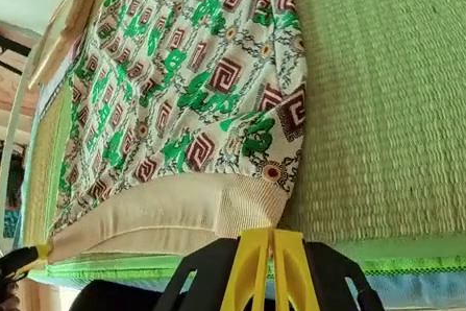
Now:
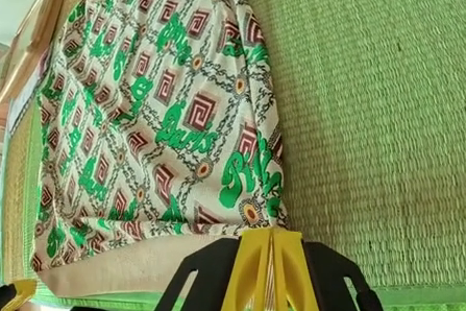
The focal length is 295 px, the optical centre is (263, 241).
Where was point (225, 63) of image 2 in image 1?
[255, 29]
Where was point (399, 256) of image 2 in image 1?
[443, 201]
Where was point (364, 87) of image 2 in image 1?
[401, 43]
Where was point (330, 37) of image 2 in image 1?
[366, 2]
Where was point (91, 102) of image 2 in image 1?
[123, 79]
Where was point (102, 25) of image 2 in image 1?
[138, 8]
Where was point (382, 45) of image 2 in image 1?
[417, 8]
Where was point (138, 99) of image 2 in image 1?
[170, 70]
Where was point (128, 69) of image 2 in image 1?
[162, 44]
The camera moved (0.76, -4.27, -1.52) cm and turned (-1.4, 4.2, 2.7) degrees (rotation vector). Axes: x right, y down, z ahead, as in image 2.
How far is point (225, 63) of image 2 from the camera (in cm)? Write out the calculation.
Match in image 1: (255, 29)
Lens distortion: too large to triangulate
Depth by eye ≈ 27.1 cm
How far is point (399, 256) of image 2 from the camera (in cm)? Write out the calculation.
Match in image 1: (443, 201)
Lens distortion: too large to triangulate
Depth by eye ≈ 18.4 cm
